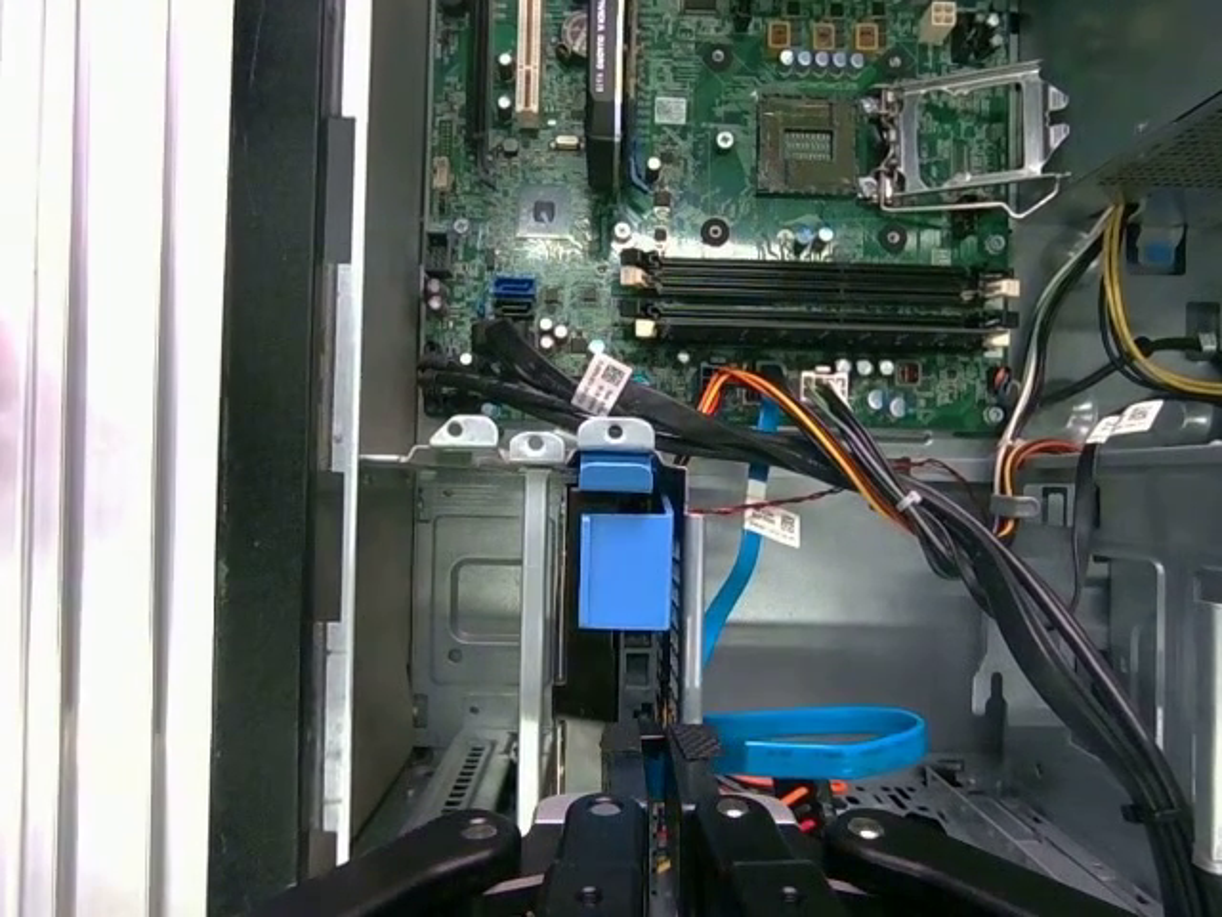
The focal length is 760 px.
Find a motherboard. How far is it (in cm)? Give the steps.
Position in the image: (659, 170)
Opposite edges: (429, 194), (1007, 220)
Apparent size = √((1007 − 429)² + (220 − 194)²) = 579 px
Physical size ≈ 24.5 cm
Distance from the camera = focal length × physical size ÷ apparent size = 760 × 24.5 ÷ 579 = 32.2 cm
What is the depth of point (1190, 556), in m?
0.219
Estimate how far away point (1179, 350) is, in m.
0.329
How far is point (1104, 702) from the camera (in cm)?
21.6
